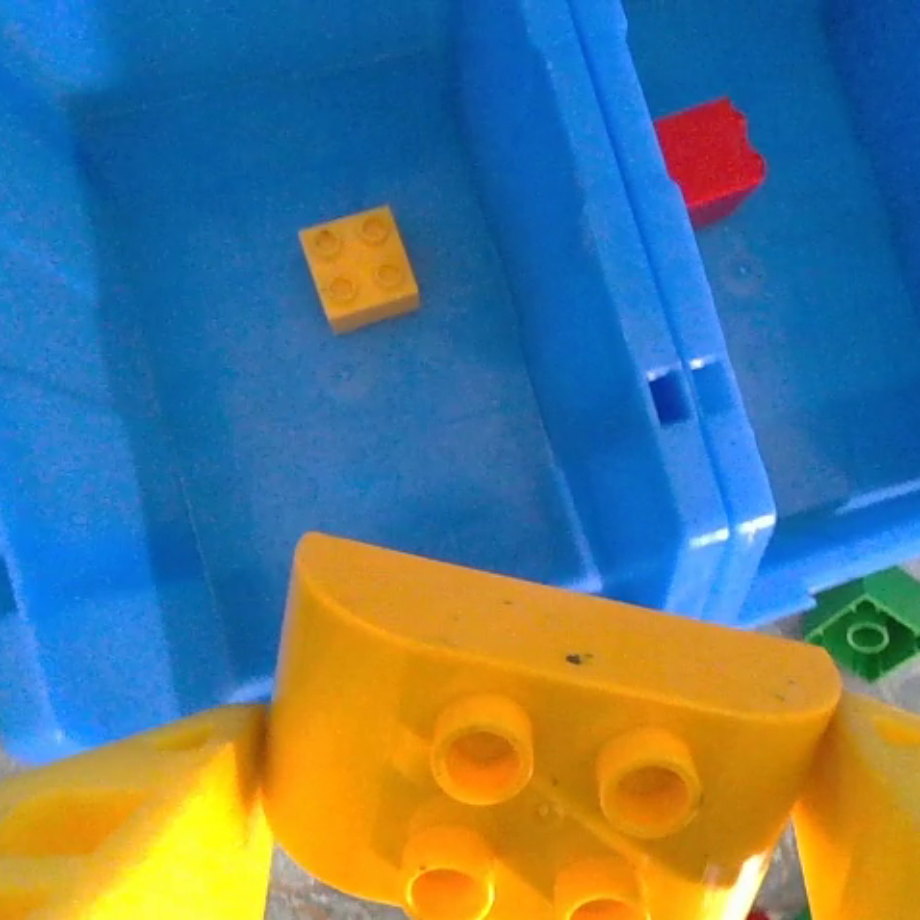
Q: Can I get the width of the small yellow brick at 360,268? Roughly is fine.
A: 32 mm
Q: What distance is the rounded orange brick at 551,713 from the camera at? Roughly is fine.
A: 75 mm
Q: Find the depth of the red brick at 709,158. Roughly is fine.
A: 252 mm
